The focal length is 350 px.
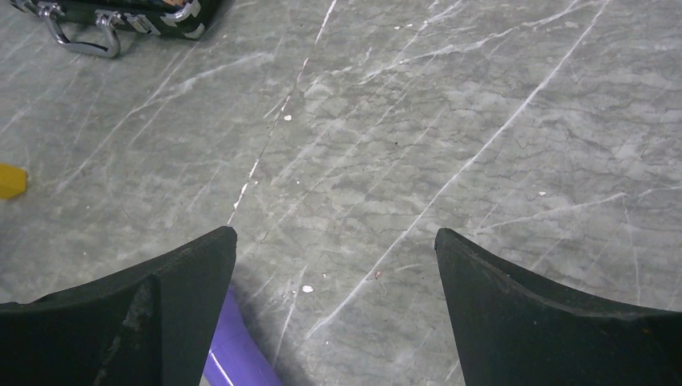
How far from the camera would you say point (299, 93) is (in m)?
0.30

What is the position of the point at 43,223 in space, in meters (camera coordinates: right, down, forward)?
(-0.292, 0.031, 0.332)

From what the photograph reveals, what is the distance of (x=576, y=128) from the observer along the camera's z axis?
0.24 metres

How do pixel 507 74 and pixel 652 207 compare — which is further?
pixel 507 74

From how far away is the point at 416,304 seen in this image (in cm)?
22.7

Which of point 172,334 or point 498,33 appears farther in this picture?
point 498,33

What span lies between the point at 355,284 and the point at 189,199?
16.2 cm

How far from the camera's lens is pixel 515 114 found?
0.25 meters

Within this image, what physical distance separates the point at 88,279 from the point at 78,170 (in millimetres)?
115

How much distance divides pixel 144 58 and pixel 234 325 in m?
0.31

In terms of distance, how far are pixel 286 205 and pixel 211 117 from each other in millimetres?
120

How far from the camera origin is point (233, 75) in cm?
32.9

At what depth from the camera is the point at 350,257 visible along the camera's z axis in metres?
0.25

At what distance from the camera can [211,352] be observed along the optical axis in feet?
0.69

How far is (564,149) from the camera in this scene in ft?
0.77

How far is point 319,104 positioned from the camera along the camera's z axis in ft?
0.97

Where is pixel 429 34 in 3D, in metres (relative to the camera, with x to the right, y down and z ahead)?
(0.069, -0.130, 0.289)

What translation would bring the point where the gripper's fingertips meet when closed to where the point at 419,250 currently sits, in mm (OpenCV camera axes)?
(55, 21, 88)

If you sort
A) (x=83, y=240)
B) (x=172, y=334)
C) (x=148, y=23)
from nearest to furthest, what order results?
(x=172, y=334) < (x=83, y=240) < (x=148, y=23)

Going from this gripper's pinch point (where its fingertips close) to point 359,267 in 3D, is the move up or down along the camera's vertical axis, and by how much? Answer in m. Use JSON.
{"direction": "down", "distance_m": 0.034}

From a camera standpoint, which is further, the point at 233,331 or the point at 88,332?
the point at 233,331

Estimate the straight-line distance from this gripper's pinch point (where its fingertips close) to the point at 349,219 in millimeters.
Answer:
108

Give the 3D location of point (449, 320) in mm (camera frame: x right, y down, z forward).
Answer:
(64, 81, 219)

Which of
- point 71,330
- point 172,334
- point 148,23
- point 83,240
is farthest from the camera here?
point 148,23

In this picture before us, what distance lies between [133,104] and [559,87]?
38.3cm

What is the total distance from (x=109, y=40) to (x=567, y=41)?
42.7 centimetres

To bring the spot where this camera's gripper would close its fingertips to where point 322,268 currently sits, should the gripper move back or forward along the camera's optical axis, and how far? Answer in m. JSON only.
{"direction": "forward", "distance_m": 0.101}
